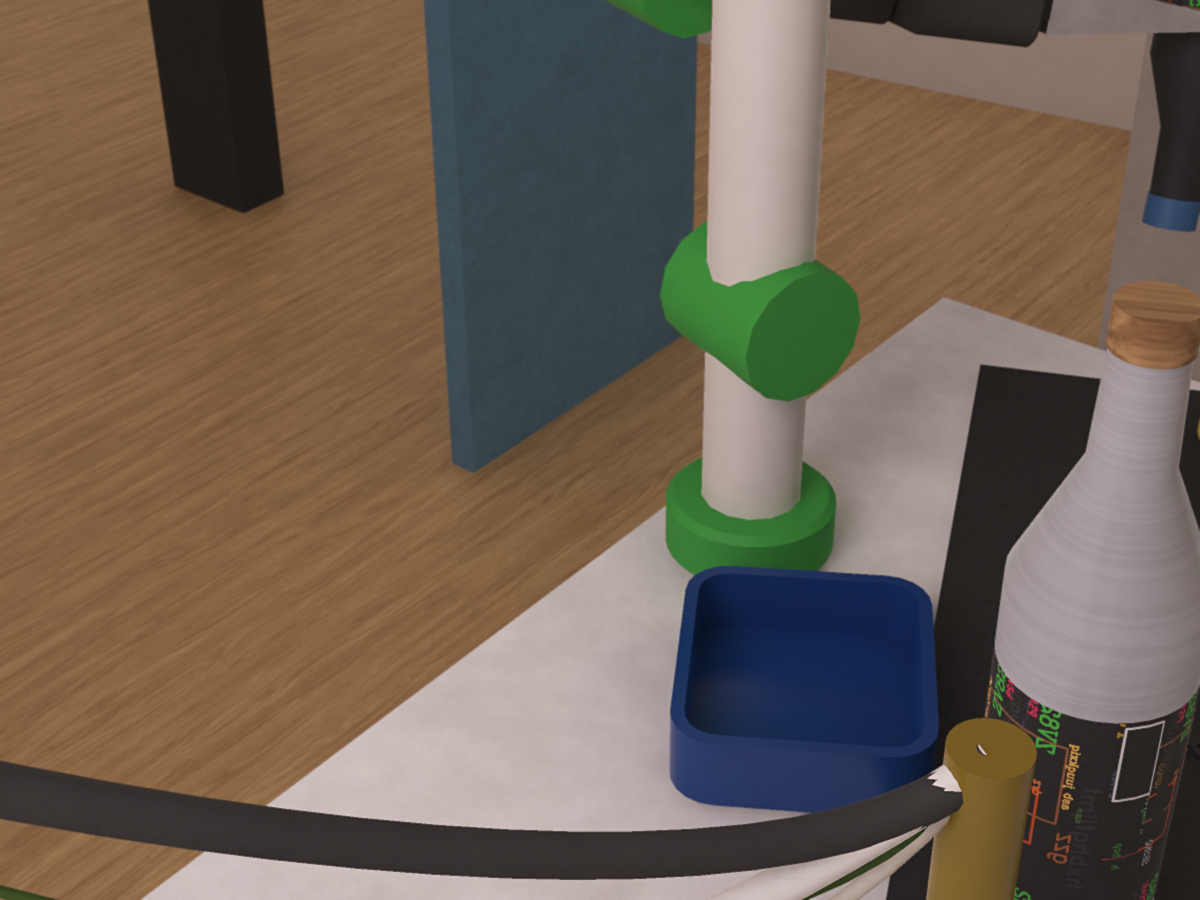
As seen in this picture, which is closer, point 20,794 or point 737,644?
point 20,794

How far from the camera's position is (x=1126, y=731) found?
0.675 meters

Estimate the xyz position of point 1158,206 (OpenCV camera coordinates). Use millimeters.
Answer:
(313, -136, 1050)

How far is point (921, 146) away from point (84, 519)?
186.0 centimetres

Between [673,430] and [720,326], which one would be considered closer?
[720,326]

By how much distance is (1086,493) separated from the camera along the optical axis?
0.653m

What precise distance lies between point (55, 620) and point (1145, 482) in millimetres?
2043

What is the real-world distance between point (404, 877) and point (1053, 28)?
0.532m

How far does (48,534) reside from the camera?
2.626 metres

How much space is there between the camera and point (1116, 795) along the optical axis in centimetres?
69.2

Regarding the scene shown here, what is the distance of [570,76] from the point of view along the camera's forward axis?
2600mm

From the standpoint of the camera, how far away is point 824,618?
0.946 meters

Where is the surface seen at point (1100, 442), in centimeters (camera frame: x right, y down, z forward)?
(17.2, -0.3, 64.5)

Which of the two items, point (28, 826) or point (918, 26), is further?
point (28, 826)

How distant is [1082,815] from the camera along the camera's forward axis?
2.292ft

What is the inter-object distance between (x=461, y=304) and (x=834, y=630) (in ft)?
5.564

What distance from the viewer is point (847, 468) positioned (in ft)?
3.567
